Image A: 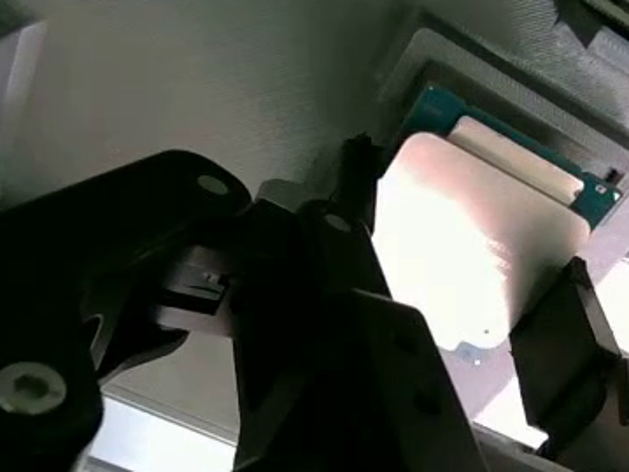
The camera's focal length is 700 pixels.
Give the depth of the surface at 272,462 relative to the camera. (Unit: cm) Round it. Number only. 7
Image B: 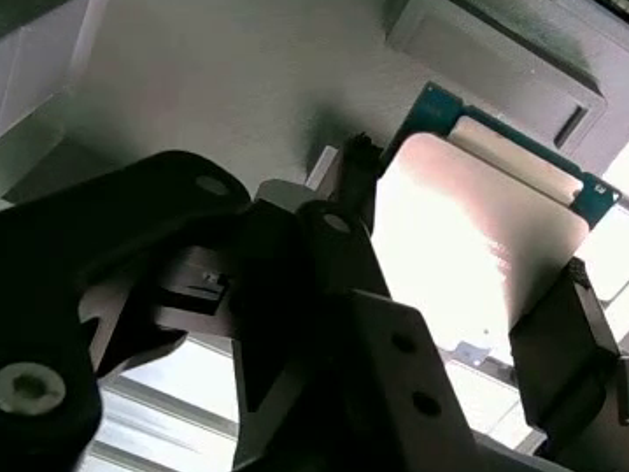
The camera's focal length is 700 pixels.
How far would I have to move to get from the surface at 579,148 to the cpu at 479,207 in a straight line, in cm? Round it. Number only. 7
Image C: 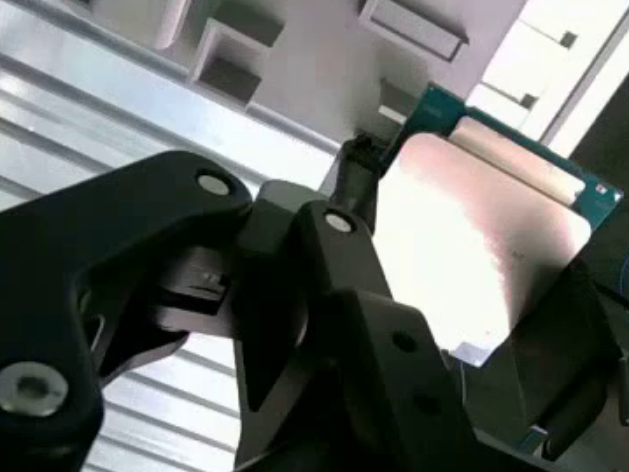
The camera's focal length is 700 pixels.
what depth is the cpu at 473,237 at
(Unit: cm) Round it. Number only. 14
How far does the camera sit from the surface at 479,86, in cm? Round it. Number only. 39
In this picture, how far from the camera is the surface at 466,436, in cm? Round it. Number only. 8
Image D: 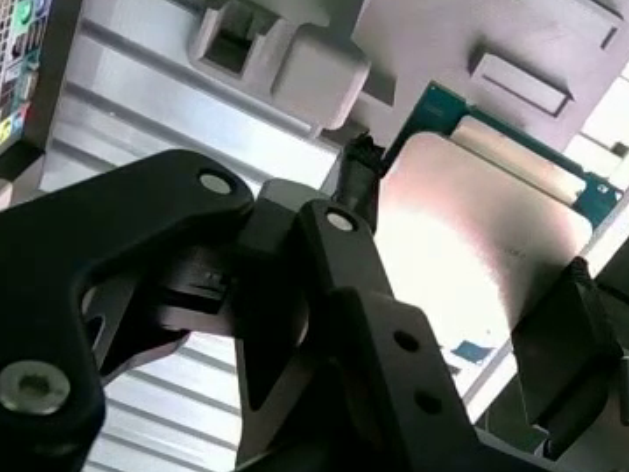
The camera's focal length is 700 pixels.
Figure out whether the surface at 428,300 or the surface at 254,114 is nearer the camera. surface at 428,300
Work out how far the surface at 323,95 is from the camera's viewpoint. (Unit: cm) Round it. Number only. 25
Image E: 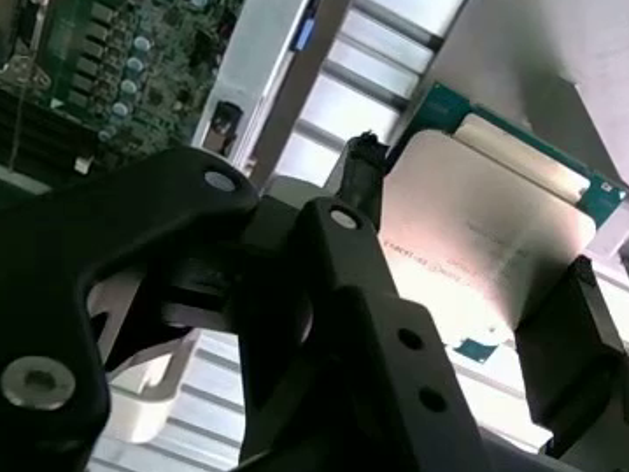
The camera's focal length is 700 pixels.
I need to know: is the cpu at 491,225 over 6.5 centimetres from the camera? yes
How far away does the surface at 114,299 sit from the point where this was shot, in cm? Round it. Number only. 9
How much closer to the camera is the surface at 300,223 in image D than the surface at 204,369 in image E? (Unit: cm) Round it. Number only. 42
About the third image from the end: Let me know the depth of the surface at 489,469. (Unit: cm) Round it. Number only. 7
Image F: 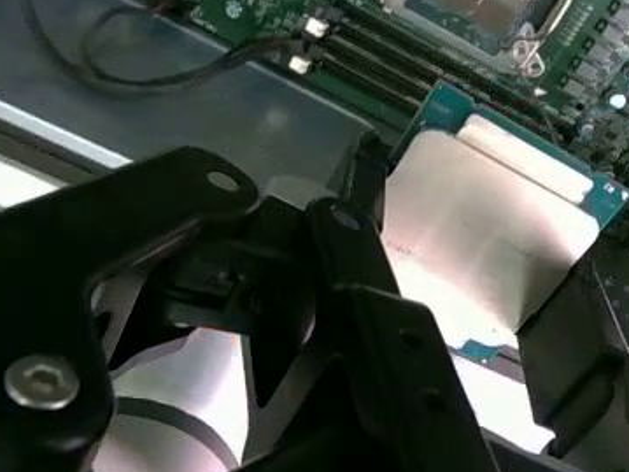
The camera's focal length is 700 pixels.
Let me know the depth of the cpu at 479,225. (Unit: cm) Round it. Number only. 14
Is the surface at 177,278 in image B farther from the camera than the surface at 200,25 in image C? no
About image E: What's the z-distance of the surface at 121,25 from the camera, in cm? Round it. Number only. 38
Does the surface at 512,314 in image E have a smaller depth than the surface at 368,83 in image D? yes
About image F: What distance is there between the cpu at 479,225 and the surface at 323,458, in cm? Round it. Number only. 8
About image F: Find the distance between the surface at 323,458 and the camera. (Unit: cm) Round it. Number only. 7
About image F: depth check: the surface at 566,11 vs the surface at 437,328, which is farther surface at 566,11
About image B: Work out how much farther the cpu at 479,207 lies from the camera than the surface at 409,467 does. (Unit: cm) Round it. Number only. 7
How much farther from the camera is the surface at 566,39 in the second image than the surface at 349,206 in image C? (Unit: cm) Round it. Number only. 4
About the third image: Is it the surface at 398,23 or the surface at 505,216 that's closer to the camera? surface at 505,216
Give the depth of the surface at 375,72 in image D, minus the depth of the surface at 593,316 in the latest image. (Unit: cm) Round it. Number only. 26
